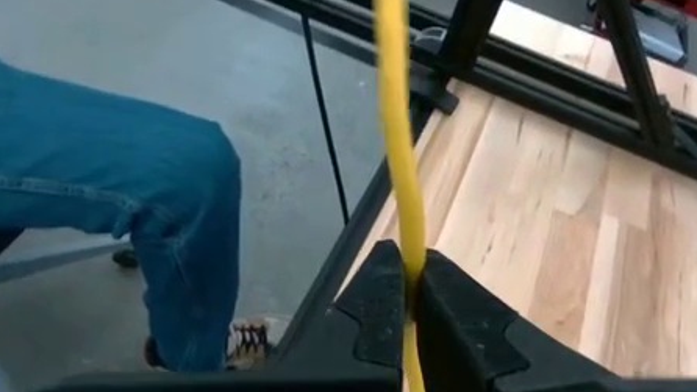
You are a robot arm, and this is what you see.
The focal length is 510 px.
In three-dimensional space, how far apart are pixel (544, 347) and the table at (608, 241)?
43.9 centimetres
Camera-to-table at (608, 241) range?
45.1 centimetres
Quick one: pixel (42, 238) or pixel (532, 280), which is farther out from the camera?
pixel (42, 238)
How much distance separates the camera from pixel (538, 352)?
6.4 centimetres
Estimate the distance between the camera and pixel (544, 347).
6.5 centimetres
